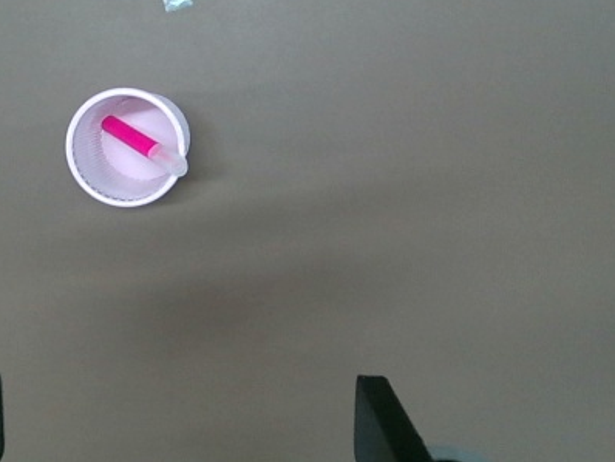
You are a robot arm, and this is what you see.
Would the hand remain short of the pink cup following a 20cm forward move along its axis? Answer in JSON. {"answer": true}
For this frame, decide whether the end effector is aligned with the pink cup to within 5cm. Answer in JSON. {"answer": false}
